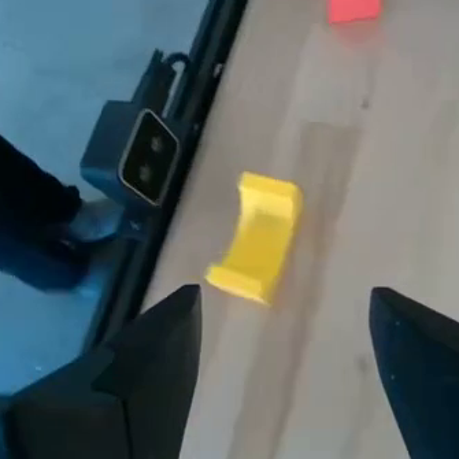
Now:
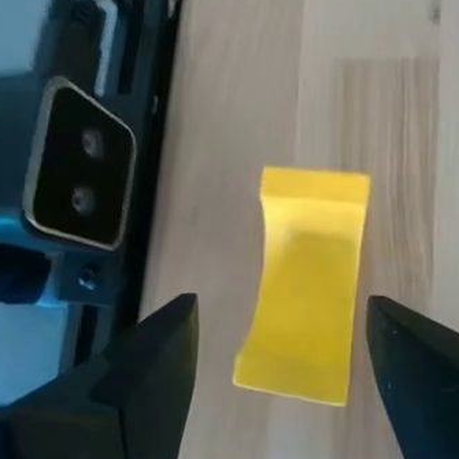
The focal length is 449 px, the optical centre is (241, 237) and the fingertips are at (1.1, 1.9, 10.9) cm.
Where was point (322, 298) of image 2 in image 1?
[266, 247]
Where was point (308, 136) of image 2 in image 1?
[280, 162]
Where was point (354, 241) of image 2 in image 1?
[288, 220]
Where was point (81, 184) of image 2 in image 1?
[146, 165]
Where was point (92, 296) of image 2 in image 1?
[136, 233]
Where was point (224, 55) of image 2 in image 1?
[241, 106]
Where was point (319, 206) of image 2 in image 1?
[271, 198]
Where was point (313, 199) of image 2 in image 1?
[268, 193]
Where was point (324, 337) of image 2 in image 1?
[264, 268]
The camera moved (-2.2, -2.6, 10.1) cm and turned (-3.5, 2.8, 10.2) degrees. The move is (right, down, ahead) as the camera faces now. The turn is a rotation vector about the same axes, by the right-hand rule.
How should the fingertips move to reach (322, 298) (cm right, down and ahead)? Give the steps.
In image 1: (266, 247)
Lens distortion: small
Without the rotation = (266, 247) rotated by (3.5, -2.8, -10.2) degrees = (243, 217)
Disparity in y = 217 − 298 = -81 px
Pixels from centre = 217 − 237 = -20 px
Depth = (focal length × move down − pixels from centre × move ahead) ÷ disparity = (449 × (-2.6) − (-20) × 10.1) ÷ (-81) = (-1167.4 − (-202)) ÷ (-81) = -965.4 ÷ (-81) = 11.9 cm
Right of the camera = (x − centre x) × depth ÷ focal length = (322 − 241) × 11.9 ÷ 449 = 2.1 cm
Down from the camera = (y − centre y) × depth ÷ focal length = (298 − 237) × 11.9 ÷ 449 = 1.6 cm
Offset = (right, down, depth) − fingertips = (2.1, 1.6, 11.9) − (1.1, 1.9, 10.9) = (1.0, -0.3, 1.0) cm
Would the fingertips close on that exact spot? maybe
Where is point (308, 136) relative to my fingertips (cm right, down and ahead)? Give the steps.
In image 1: (280, 162)
Lens distortion: small
Without the rotation = (280, 162) rotated by (3.5, -2.8, -10.2) degrees = (242, 130)
Disparity in x = 242 − 308 = -66 px
Pixels from centre = 242 − 241 = 1 px
Depth = (focal length × move right − pixels from centre × move ahead) ÷ disparity = (449 × (-2.2) − 1 × 10.1) ÷ (-66) = (-987.8 − 10.1) ÷ (-66) = -997.9 ÷ (-66) = 15.1 cm
Right of the camera = (x − centre x) × depth ÷ focal length = (308 − 241) × 15.1 ÷ 449 = 2.3 cm
Down from the camera = (y − centre y) × depth ÷ focal length = (136 − 237) × 15.1 ÷ 449 = -3.4 cm
Offset = (right, down, depth) − fingertips = (2.3, -3.4, 15.1) − (1.1, 1.9, 10.9) = (1.2, -5.3, 4.2) cm
Would the fingertips close on that exact spot? no
